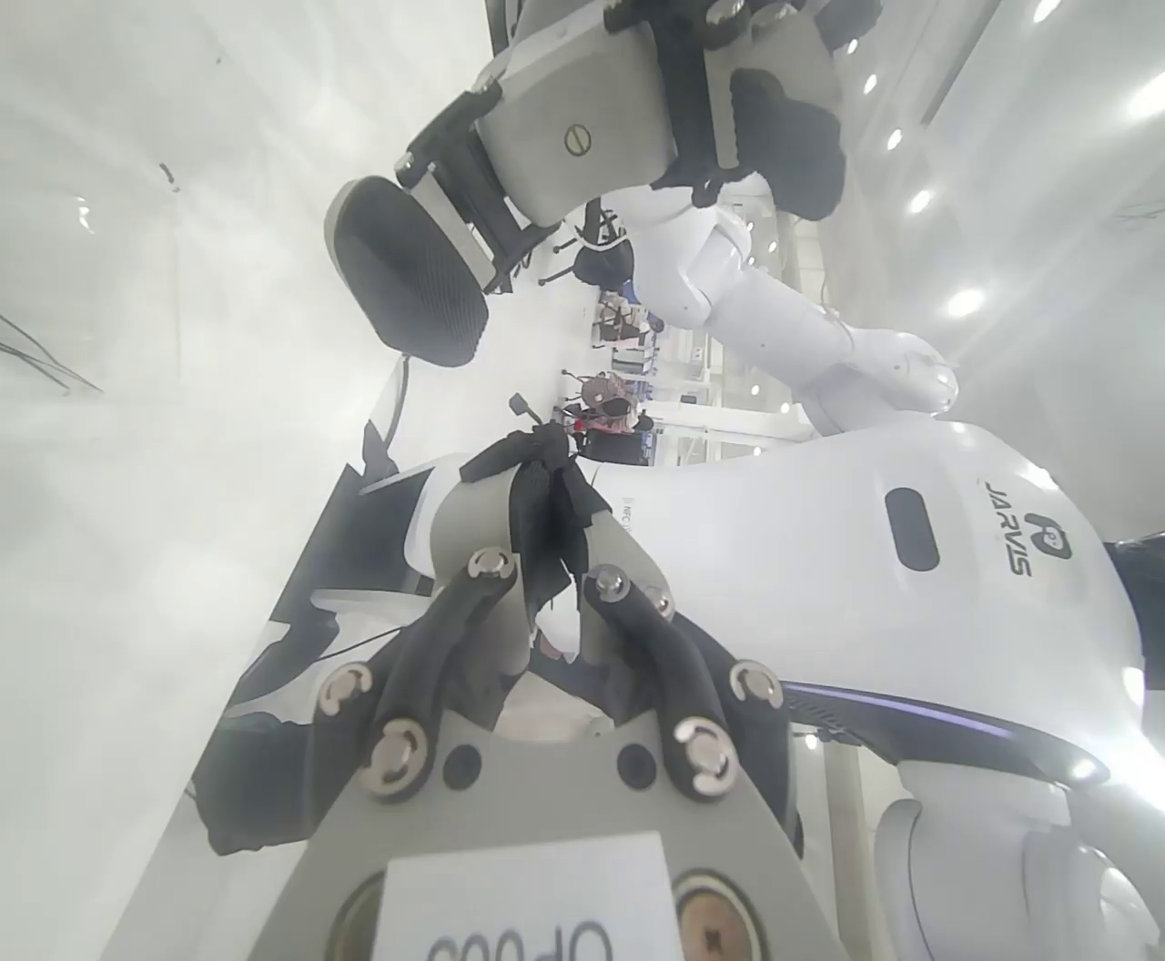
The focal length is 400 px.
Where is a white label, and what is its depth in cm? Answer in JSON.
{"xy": [596, 899], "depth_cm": 4.6}
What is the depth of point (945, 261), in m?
3.921
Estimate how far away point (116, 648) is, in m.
0.217
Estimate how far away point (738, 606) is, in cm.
35.4
